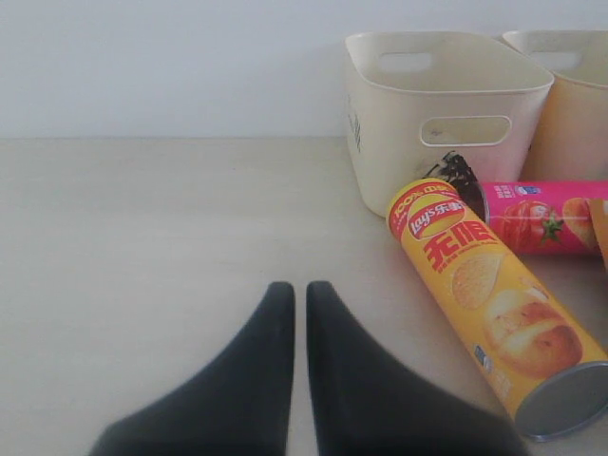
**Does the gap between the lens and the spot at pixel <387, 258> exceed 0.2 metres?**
yes

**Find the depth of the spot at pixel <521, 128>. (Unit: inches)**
Looks like 16.9 inches.

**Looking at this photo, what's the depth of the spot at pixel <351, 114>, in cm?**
Maybe 55.9 centimetres.

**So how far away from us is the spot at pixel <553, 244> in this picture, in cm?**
Roughly 40.2 centimetres.

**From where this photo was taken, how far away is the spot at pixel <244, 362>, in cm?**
It's 7.7 centimetres away.

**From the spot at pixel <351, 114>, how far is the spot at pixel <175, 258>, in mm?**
approx 264 millimetres

